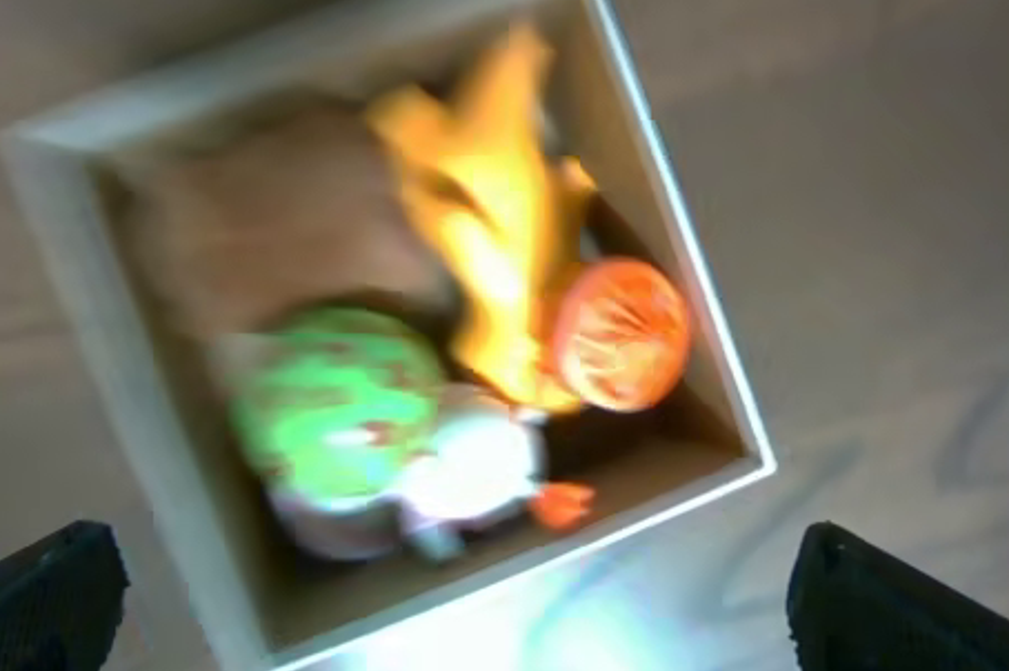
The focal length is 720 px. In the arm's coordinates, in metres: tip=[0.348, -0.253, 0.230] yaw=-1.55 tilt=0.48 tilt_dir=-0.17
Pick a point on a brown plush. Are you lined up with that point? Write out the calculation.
Brown plush: pixel (272, 227)
Going straight down, the gripper lands at: (398, 418)
Error right in the image ≈ -0.044 m
Error up in the image ≈ 0.063 m
Image right, in the arm's axes = (cos(yaw), sin(yaw)) = (cos(-1.55), sin(-1.55)) = (0.021, -1.000)
Image up, in the arm's axes = (-sin(yaw), cos(yaw)) = (1.000, 0.021)
Move = error right × image right + error up × image up = -0.044 × (0.021, -1.000) + 0.063 × (1.000, 0.021) = (0.062, 0.045) m
Target = tip + move = (0.348, -0.253) + (0.062, 0.045) = (0.410, -0.208) m
Distance to move = √(0.062² + 0.045²) = 0.077 m
Lined up (within 0.02 m)? 0.077 ≥ 0.02, so no
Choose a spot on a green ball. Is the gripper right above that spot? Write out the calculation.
Green ball: pixel (336, 407)
Going straight down, the gripper lands at: (398, 418)
Error right in the image ≈ -0.020 m
Error up in the image ≈ 0.003 m
Image right, in the arm's axes = (cos(yaw), sin(yaw)) = (cos(-1.55), sin(-1.55)) = (0.021, -1.000)
Image up, in the arm's axes = (-sin(yaw), cos(yaw)) = (1.000, 0.021)
Move = error right × image right + error up × image up = -0.020 × (0.021, -1.000) + 0.003 × (1.000, 0.021) = (0.003, 0.020) m
Target = tip + move = (0.348, -0.253) + (0.003, 0.020) = (0.351, -0.233) m
Distance to move = √(0.003² + 0.020²) = 0.02022 m
Lined up (within 0.02 m)? 0.02022 ≥ 0.02, so no
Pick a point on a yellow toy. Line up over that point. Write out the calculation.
Yellow toy: pixel (494, 207)
Going straight down, the gripper lands at: (398, 418)
Error right in the image ≈ 0.035 m
Error up in the image ≈ 0.073 m
Image right, in the arm's axes = (cos(yaw), sin(yaw)) = (cos(-1.55), sin(-1.55)) = (0.021, -1.000)
Image up, in the arm's axes = (-sin(yaw), cos(yaw)) = (1.000, 0.021)
Move = error right × image right + error up × image up = 0.035 × (0.021, -1.000) + 0.073 × (1.000, 0.021) = (0.074, -0.033) m
Target = tip + move = (0.348, -0.253) + (0.074, -0.033) = (0.422, -0.286) m
Distance to move = √(0.074² + (-0.033)²) = 0.081 m
Lined up before moving (within 0.02 m)? 0.081 ≥ 0.02, so no
